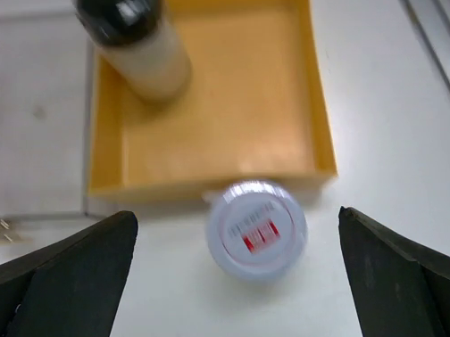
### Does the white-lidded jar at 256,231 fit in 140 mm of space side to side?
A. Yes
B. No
A

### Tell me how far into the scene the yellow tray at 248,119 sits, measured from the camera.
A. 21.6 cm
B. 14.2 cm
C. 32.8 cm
C

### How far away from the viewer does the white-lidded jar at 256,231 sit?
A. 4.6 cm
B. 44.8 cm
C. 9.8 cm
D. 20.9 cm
D

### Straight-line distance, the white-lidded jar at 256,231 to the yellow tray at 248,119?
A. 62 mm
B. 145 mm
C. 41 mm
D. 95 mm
B

